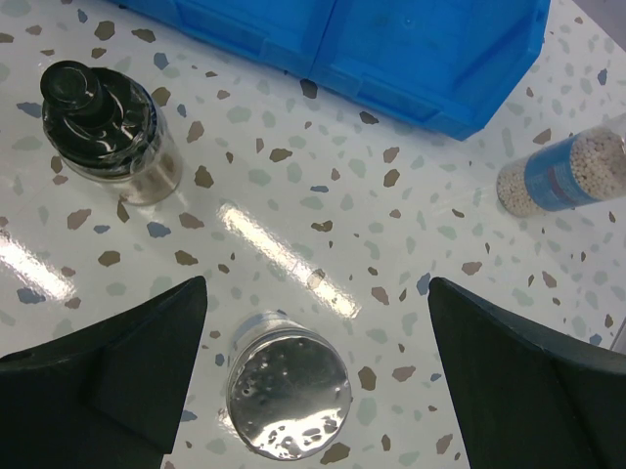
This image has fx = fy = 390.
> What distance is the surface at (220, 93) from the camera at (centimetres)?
About 33.5 cm
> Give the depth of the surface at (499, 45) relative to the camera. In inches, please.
About 12.4 in
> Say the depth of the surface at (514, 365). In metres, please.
About 0.082 m
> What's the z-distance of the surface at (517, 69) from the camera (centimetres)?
About 28.4 cm
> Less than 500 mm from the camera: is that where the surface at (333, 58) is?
Yes
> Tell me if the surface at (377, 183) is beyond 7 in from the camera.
Yes
